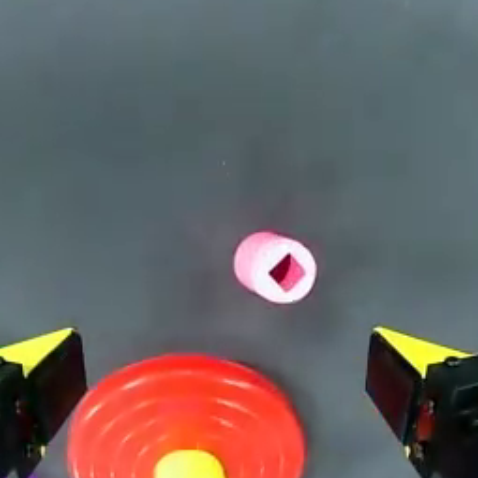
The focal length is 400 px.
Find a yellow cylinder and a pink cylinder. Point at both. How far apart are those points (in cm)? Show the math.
Yellow cylinder: pixel (184, 471), depth ≈ 19.9 cm
Pink cylinder: pixel (272, 265), depth ≈ 20.9 cm
Gap across the image ≈ 14.1 cm
Depth gap = 20.9 - 19.9 = 1.0 cm
Total distance = √(gap across the image² + depth gap²) = √(14.1² + 1.0²) = 14.1 cm
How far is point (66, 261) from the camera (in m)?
0.237
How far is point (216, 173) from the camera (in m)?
0.256
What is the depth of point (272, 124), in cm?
26.5
